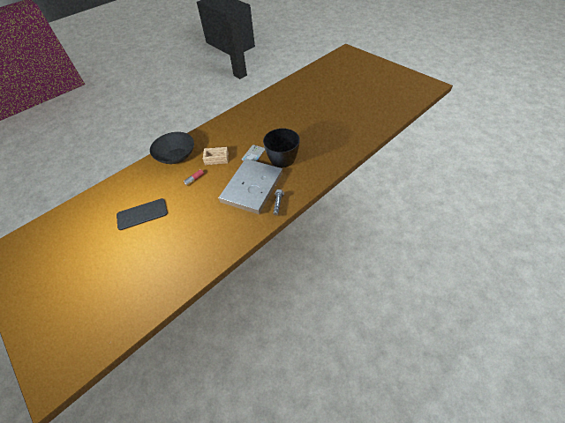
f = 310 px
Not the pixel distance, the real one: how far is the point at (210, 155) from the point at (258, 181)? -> about 230 millimeters
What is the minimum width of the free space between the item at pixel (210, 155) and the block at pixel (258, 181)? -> about 62 millimeters
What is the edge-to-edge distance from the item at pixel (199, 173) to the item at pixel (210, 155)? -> about 37 millimeters
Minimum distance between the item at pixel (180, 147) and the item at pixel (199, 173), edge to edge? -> about 63 millimeters
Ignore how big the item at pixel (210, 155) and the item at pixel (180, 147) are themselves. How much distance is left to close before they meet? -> about 35 millimeters
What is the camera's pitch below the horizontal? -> about 53 degrees
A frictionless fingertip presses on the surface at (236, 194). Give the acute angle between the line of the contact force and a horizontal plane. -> about 90 degrees
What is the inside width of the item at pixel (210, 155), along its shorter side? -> about 34 millimeters
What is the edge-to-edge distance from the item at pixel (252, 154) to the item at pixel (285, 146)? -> about 34 millimeters
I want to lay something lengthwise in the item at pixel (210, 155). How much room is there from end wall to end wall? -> about 64 millimeters
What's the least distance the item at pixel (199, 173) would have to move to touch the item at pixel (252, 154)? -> about 139 millimeters
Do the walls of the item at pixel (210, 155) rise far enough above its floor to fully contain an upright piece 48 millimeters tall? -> no
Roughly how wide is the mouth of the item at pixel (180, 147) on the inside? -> about 150 millimeters
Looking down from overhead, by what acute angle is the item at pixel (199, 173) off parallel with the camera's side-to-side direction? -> about 47 degrees
